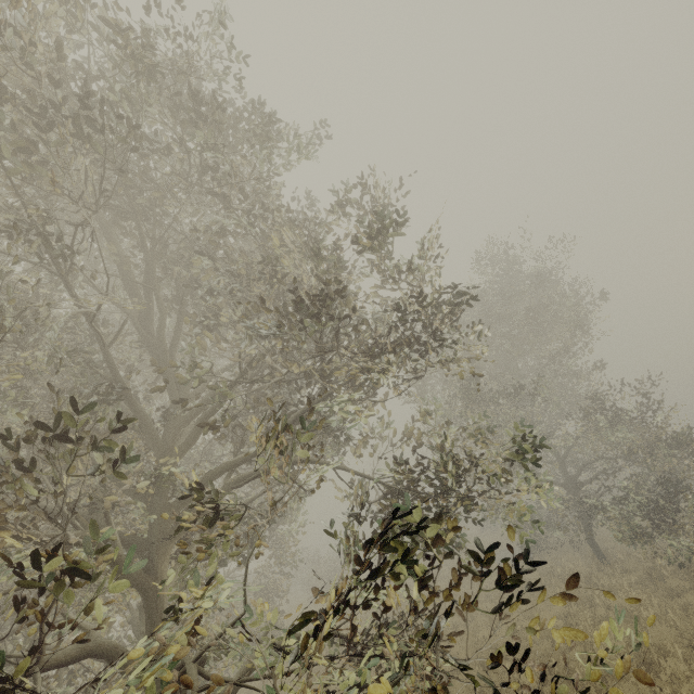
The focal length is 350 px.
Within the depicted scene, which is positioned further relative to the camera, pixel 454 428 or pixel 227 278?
pixel 454 428

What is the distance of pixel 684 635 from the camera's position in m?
8.88

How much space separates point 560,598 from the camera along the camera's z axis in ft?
9.36

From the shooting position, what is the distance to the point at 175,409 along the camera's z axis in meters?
7.13

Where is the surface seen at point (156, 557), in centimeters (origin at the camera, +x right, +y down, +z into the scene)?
(-314, 348, 573)

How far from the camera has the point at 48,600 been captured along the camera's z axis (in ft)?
9.38

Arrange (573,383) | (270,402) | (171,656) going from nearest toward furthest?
(171,656)
(270,402)
(573,383)

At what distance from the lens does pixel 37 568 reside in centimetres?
257

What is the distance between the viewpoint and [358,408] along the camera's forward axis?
6137 millimetres

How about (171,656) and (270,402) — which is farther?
(270,402)

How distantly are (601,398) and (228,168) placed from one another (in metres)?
14.8

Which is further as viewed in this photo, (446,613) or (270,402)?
(270,402)

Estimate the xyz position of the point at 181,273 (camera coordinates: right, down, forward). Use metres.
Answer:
(-3.50, -1.55, 7.35)

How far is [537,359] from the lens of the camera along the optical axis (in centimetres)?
1934

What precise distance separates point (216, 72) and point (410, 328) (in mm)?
5333

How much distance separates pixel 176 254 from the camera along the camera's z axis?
7484mm

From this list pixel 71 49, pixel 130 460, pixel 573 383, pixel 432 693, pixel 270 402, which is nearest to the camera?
pixel 432 693

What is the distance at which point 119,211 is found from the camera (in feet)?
23.1

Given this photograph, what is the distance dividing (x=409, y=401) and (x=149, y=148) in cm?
1495

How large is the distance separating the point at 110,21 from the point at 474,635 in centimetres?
1801

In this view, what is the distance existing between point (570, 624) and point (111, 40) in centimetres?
1791

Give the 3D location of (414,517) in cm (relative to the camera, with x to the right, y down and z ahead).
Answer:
(73, 184, 373)

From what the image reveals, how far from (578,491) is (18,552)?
19446mm
